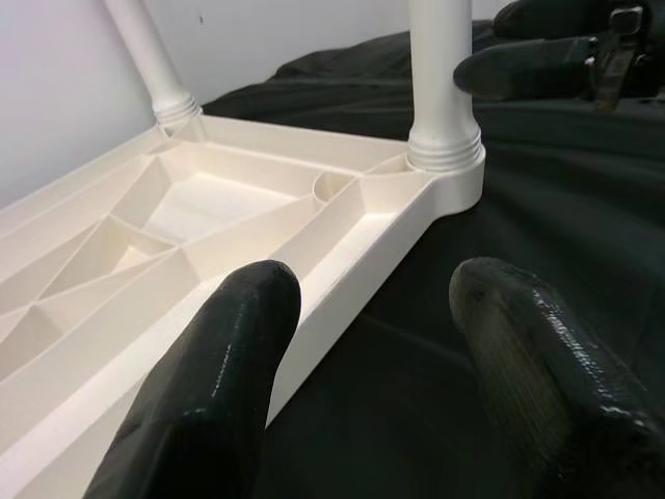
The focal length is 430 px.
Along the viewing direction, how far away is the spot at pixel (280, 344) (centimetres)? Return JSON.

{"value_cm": 8.1}

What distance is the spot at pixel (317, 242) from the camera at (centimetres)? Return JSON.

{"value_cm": 28.6}

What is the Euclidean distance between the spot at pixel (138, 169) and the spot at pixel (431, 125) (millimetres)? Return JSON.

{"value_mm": 307}

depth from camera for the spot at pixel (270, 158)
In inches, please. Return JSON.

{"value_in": 15.1}

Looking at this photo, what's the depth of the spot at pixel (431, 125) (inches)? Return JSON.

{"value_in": 11.1}

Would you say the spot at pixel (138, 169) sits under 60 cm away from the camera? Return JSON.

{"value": true}

